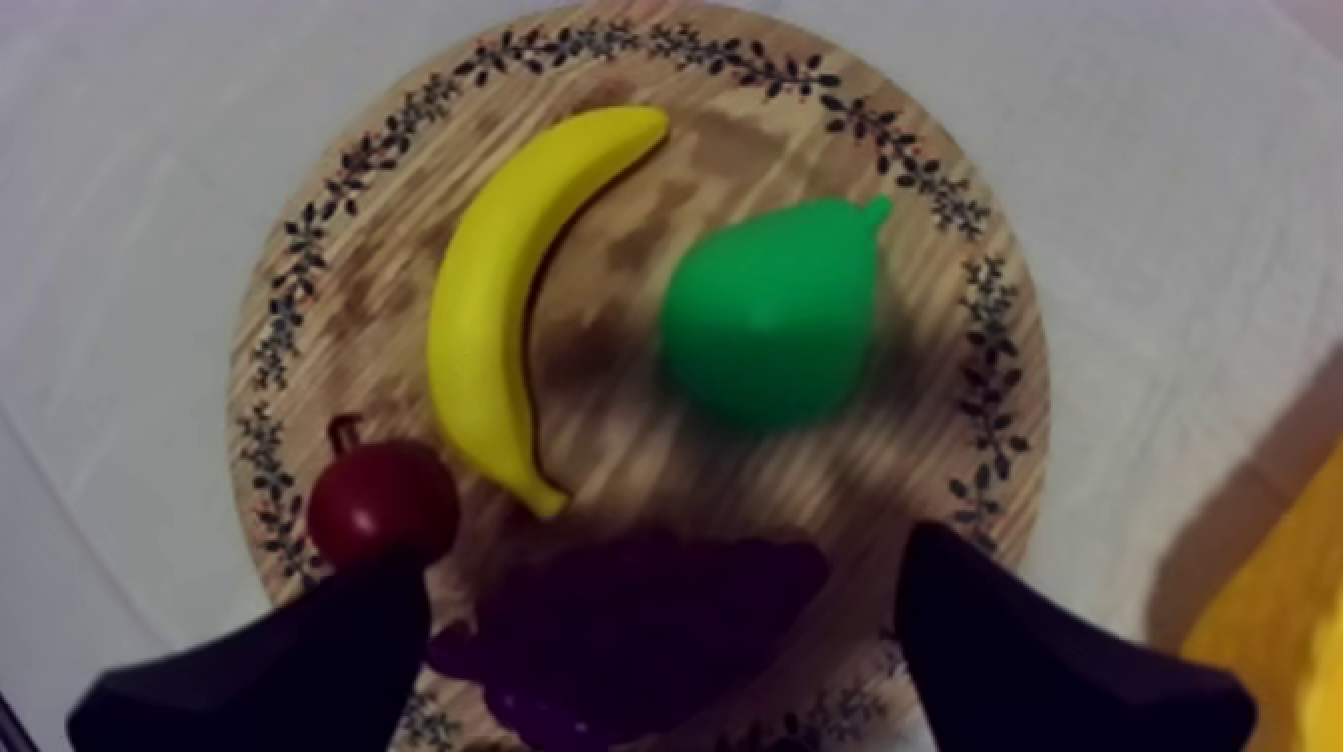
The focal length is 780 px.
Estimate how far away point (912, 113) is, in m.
0.270
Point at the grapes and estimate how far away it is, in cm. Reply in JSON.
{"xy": [620, 621], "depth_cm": 21.9}
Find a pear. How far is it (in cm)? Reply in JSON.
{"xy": [770, 311], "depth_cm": 22.3}
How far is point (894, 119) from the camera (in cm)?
27.0
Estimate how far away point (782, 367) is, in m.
0.226
